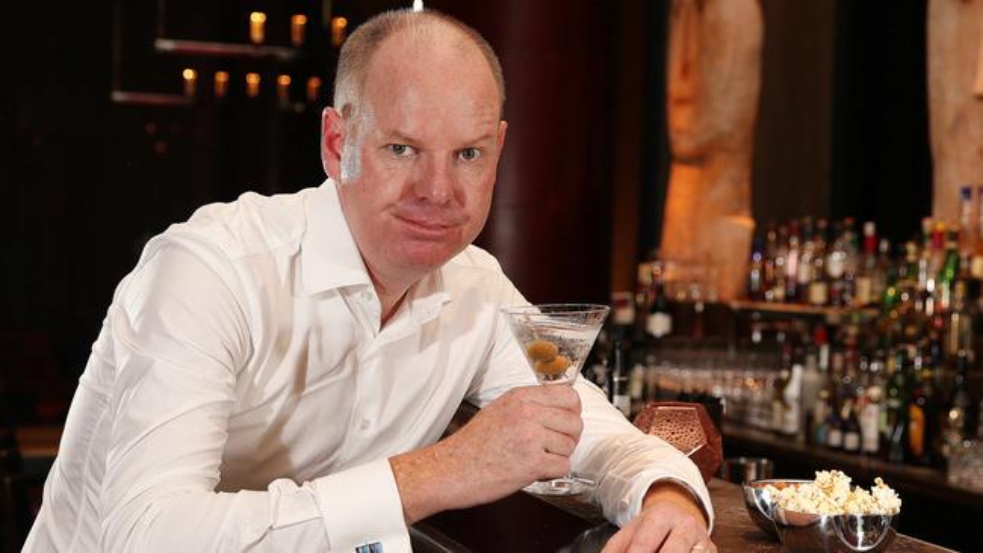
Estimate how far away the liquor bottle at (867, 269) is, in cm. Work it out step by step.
Endpoints: (873, 221), (863, 306)
Real size ~ 33.6 cm
Apparent size = sqrt((873 - 863)**2 + (306 - 221)**2) = 86 px
Focal length ~ 1300 px
Distance from the camera = focal length * real size / apparent size = 1300 * 33.6 / 86 = 507.9 cm
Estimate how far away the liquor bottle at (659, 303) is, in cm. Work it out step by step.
Endpoints: (659, 260), (658, 338)
Real size ~ 36.2 cm
Apparent size = sqrt((659 - 658)**2 + (338 - 260)**2) = 78 px
Distance from the camera = focal length * real size / apparent size = 1300 * 36.2 / 78 = 603.3 cm
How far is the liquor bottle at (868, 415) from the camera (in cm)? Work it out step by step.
Endpoints: (872, 385), (868, 453)
Real size ~ 24.0 cm
Apparent size = sqrt((872 - 868)**2 + (453 - 385)**2) = 68 px
Distance from the camera = focal length * real size / apparent size = 1300 * 24.0 / 68 = 458.8 cm
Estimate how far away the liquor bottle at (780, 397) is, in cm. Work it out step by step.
Endpoints: (782, 369), (777, 431)
Real size ~ 24.4 cm
Apparent size = sqrt((782 - 777)**2 + (431 - 369)**2) = 62 px
Distance from the camera = focal length * real size / apparent size = 1300 * 24.4 / 62 = 511.6 cm
